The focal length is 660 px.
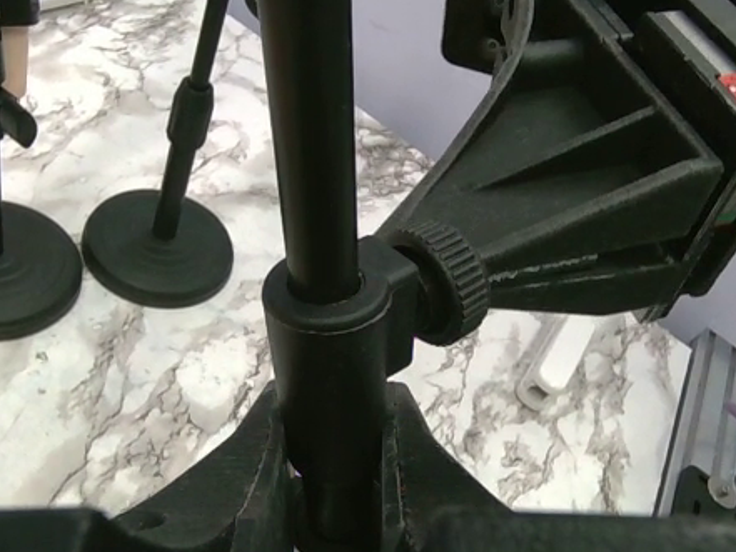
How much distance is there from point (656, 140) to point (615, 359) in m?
0.518

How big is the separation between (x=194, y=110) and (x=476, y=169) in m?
0.284

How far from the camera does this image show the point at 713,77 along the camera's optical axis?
0.150 m

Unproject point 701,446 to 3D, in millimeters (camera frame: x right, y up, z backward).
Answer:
(310, -158, -593)

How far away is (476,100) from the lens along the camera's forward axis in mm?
714

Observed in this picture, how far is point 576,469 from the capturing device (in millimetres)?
519

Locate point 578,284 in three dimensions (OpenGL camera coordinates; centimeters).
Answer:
(5.2, -0.2, -16.1)

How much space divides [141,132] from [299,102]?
0.556 meters

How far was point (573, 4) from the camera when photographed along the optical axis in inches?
7.28

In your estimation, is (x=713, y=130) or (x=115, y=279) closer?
(x=713, y=130)

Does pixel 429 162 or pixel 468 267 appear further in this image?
pixel 429 162

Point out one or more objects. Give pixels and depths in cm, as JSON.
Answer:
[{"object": "tripod stand", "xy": [309, 107], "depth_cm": 7.6}]

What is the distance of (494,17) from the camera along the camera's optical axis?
24.8 centimetres

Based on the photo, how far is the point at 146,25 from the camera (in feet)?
2.288

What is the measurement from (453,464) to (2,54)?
1.093ft

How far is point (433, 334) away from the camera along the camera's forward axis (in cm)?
11.1

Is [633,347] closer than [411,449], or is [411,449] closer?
[411,449]

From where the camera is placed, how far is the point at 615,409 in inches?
23.01
